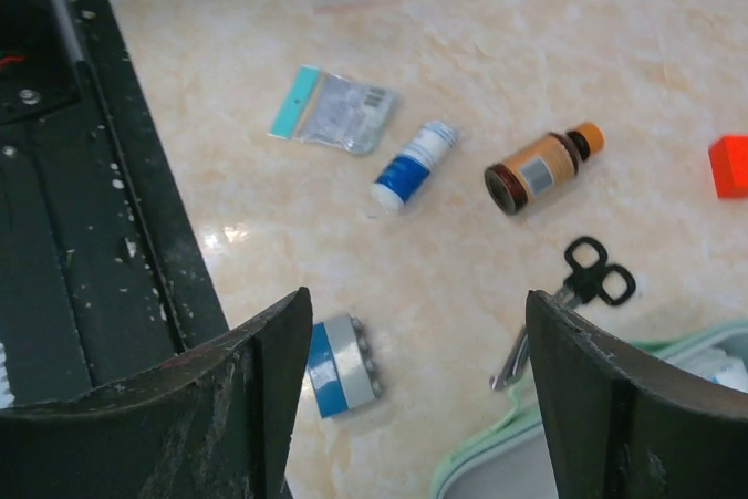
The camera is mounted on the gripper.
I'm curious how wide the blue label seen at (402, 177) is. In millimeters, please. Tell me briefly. About 29 millimeters.
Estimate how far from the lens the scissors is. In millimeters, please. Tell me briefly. It's roughly 380 millimeters from the lens.
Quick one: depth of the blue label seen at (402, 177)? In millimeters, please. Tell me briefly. 383 millimeters or so.
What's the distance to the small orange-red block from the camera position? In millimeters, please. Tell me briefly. The camera is 400 millimeters from the small orange-red block.
